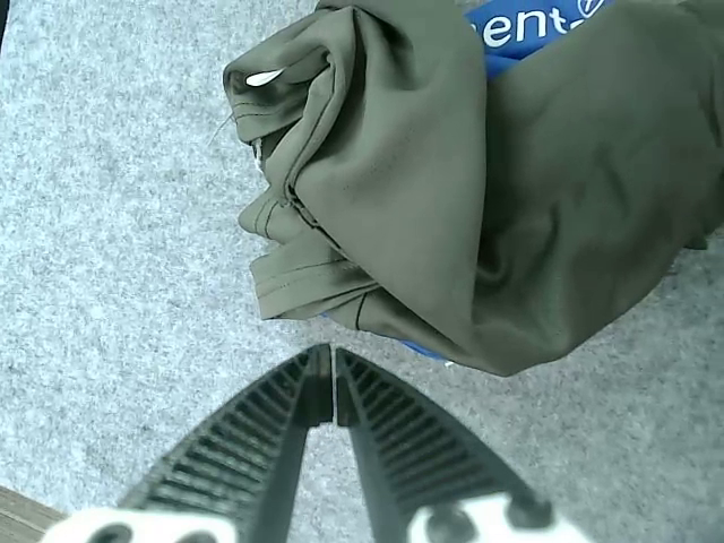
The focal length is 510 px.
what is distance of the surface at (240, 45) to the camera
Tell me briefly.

29.3 centimeters or so.

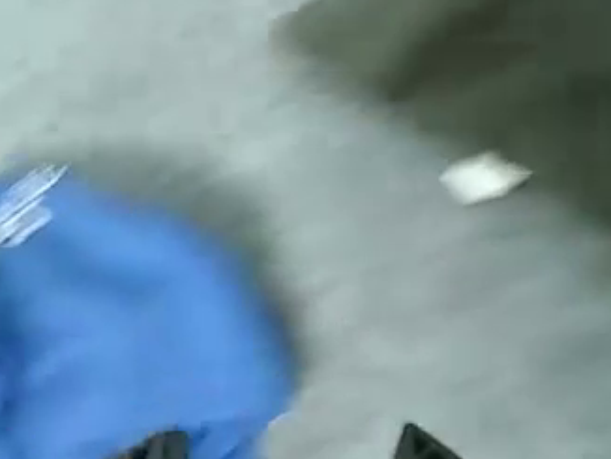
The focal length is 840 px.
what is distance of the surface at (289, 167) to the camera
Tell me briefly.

28.7 centimeters or so.

